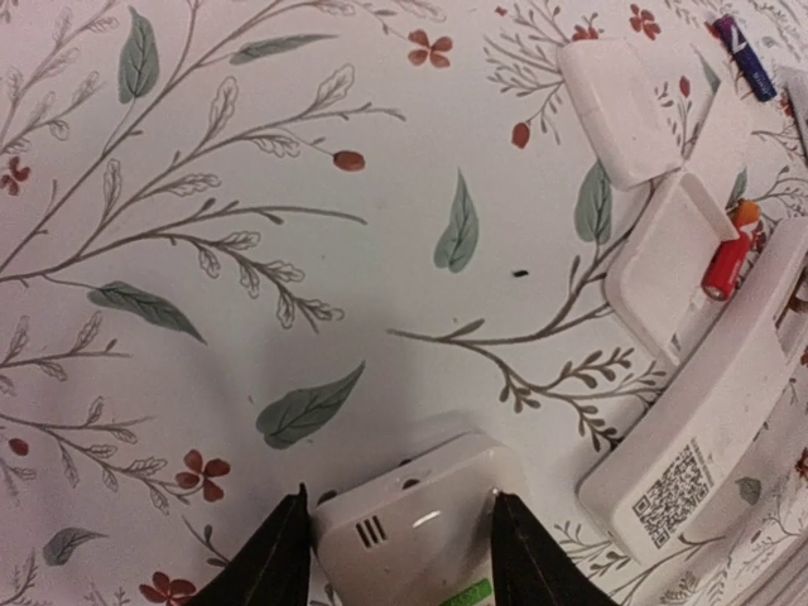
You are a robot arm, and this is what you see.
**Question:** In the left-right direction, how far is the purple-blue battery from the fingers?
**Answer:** 14.8 centimetres to the right

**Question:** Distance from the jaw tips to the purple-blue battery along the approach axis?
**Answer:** around 10.3 centimetres

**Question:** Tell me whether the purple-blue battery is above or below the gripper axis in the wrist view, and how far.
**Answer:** 13.6 centimetres up

